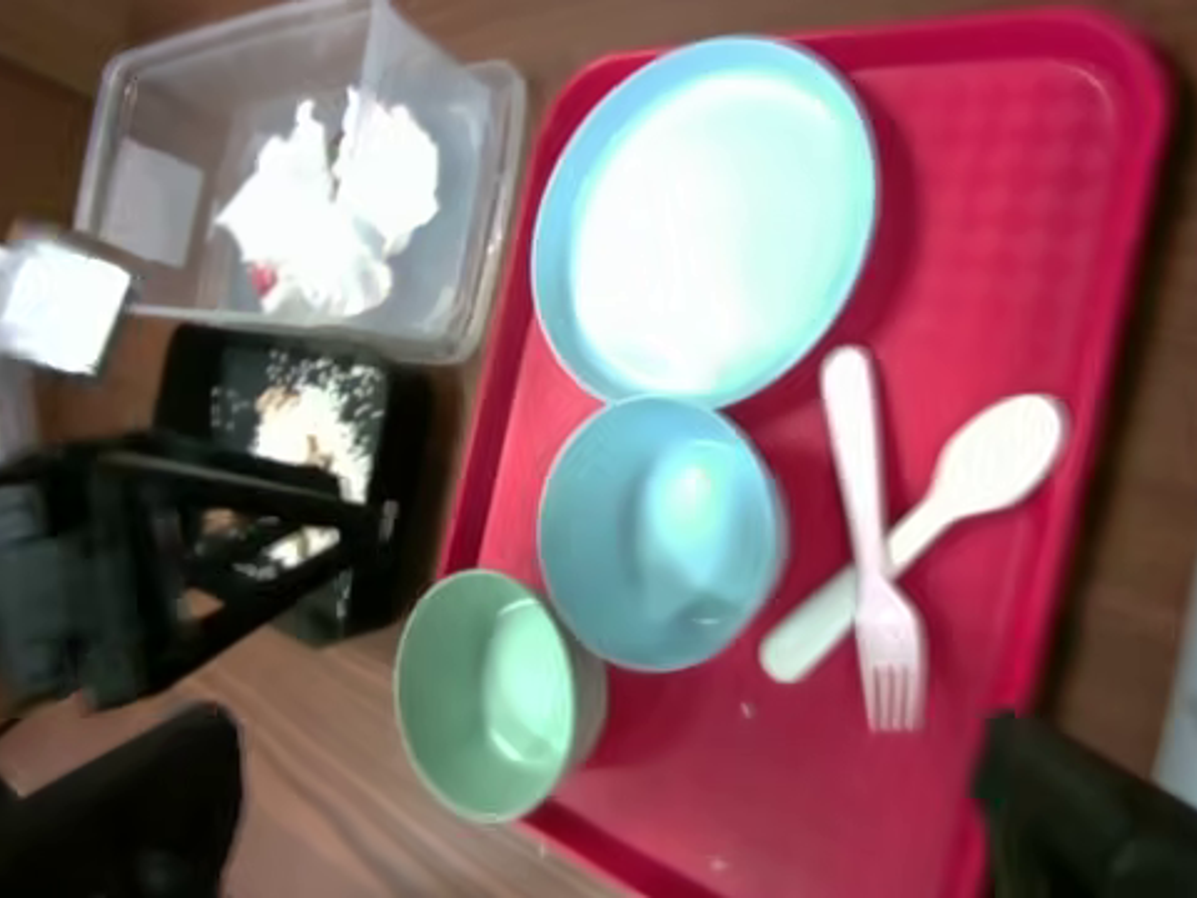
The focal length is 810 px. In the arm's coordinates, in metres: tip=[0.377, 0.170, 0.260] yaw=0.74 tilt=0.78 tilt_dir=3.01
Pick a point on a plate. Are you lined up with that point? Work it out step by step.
Plate: pixel (706, 213)
Going straight down, the gripper lands at: (972, 616)
Offset right in the picture ≈ -0.113 m
Offset up in the picture ≈ 0.192 m
Picture right, in the arm's axes = (cos(yaw), sin(yaw)) = (cos(0.74), sin(0.74)) = (0.738, 0.674)
Picture up, in the arm's axes = (-sin(yaw), cos(yaw)) = (-0.674, 0.738)
Move = offset right * picture right + offset up * picture up = -0.113 * (0.738, 0.674) + 0.192 * (-0.674, 0.738) = (-0.213, 0.066) m
Goal = tip + move = (0.377, 0.170) + (-0.213, 0.066) = (0.164, 0.236) m
Distance to move = sqrt((-0.213)^2 + 0.066^2) = 0.223 m
Lined up (within 0.02 m)? 0.223 >= 0.02, so no
